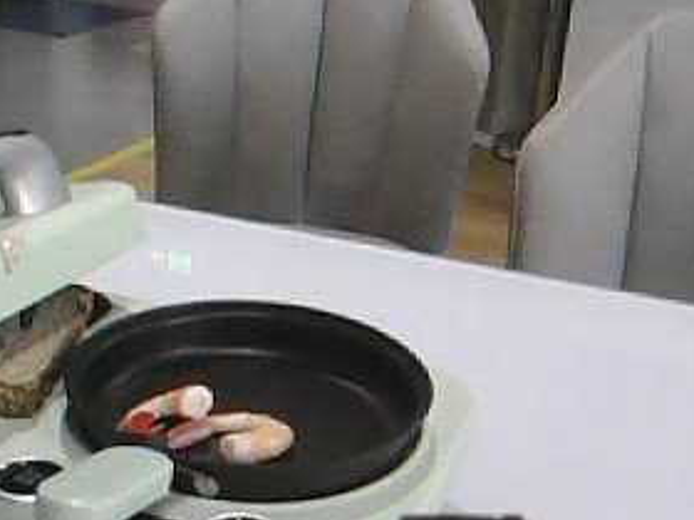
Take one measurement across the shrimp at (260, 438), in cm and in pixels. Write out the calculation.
Real span ~ 3.3 cm
Endpoints: (219, 438), (293, 438)
Span in the image = 293 - 219 = 74 px
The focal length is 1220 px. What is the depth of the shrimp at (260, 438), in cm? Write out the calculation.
Distance from the camera = focal length * real span / span in the image = 1220 * 3.3 / 74 = 54.4 cm
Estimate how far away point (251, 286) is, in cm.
85.6
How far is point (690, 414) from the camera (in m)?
0.73
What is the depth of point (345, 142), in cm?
184.7
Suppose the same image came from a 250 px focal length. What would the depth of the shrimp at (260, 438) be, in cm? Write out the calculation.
Distance from the camera = focal length * real span / span in the image = 250 * 3.3 / 74 = 11.1 cm
